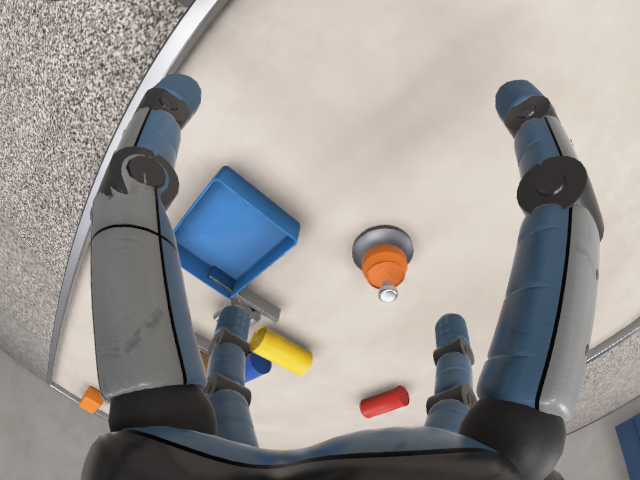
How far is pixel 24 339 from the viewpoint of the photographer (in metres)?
2.89

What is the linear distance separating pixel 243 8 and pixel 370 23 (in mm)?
152

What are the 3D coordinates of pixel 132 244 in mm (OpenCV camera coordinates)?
(-34, 1, 52)

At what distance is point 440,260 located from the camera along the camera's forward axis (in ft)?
1.75

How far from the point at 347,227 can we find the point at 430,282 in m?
0.20

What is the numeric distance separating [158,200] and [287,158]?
391mm

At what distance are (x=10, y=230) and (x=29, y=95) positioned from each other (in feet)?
4.08

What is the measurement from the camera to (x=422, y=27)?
12.46 inches

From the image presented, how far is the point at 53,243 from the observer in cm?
173.2

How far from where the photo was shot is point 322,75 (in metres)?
0.36

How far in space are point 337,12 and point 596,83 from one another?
0.38m

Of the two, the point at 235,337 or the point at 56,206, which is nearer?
the point at 235,337

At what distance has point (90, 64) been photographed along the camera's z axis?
1.04 metres

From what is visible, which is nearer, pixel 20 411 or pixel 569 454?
pixel 20 411

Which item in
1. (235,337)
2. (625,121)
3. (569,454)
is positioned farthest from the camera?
(569,454)

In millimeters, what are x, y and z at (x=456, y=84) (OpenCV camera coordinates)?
(172, -196, 355)

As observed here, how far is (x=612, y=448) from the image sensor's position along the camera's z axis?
308.3cm

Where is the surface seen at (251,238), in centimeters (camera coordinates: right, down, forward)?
(-11.1, -0.2, 52.1)

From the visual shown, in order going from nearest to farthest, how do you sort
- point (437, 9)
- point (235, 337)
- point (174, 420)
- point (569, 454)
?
point (174, 420)
point (235, 337)
point (437, 9)
point (569, 454)

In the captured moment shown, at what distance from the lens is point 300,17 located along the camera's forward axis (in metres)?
0.32

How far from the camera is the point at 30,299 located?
223.6 cm

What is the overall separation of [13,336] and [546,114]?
532.5cm

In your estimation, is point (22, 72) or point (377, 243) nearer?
point (377, 243)
